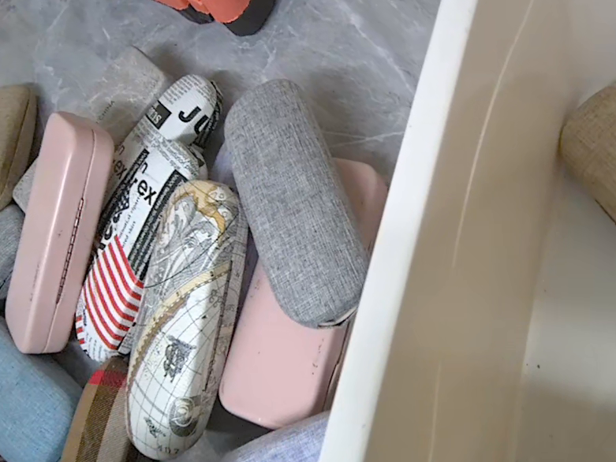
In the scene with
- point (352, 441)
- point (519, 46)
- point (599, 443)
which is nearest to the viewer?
point (352, 441)

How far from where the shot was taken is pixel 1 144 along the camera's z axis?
51.5 cm

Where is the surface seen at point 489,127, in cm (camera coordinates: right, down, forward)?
(6.8, -3.6, 18.9)

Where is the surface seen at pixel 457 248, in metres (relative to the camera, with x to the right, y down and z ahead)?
(0.053, 0.006, 0.178)

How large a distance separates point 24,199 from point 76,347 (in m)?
0.129

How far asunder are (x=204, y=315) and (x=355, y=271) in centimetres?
9.6

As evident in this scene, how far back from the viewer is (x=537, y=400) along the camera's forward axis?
268mm

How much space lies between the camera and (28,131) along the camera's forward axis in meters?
0.549

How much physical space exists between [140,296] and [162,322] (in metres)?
0.062

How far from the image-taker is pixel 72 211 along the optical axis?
0.400m

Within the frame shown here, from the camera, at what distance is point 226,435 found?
14.34 inches

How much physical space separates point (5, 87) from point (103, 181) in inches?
9.90

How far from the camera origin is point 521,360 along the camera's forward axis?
0.893ft

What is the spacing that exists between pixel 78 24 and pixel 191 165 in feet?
1.034

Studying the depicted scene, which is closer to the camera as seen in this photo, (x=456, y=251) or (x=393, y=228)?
(x=393, y=228)

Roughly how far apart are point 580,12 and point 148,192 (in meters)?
0.289

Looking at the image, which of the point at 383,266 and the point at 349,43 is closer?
the point at 383,266

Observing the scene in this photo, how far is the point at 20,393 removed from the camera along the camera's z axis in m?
0.411

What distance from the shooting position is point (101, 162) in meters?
0.400

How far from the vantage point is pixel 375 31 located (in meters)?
0.410

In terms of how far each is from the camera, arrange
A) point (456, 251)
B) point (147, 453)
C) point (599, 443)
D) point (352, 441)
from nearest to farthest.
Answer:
point (352, 441) < point (456, 251) < point (599, 443) < point (147, 453)

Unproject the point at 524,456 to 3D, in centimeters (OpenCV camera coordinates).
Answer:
(11.5, 11.1, 26.4)

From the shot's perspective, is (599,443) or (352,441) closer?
(352,441)
